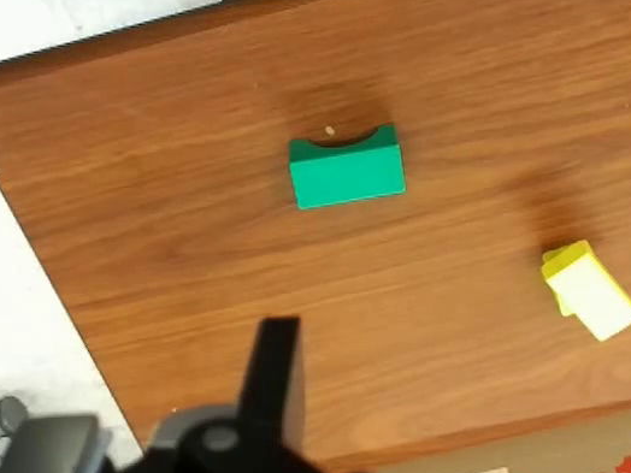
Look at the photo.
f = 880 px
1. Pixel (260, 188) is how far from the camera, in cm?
51.9
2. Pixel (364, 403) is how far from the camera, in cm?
60.6
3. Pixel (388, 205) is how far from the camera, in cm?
52.5
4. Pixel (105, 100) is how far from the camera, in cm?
49.2
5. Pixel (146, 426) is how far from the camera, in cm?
61.1
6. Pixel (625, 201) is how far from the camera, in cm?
52.5
